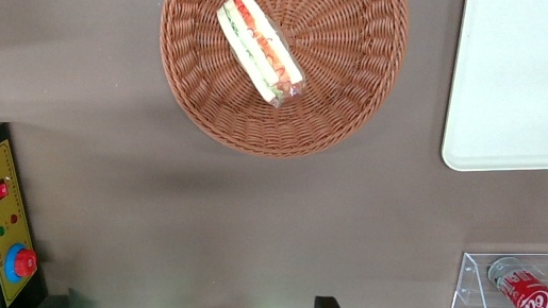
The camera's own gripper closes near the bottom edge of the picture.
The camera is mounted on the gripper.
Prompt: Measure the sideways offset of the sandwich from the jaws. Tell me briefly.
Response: 4.9 cm right, roughly.

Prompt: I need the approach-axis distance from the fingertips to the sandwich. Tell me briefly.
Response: Close to 32.6 cm.

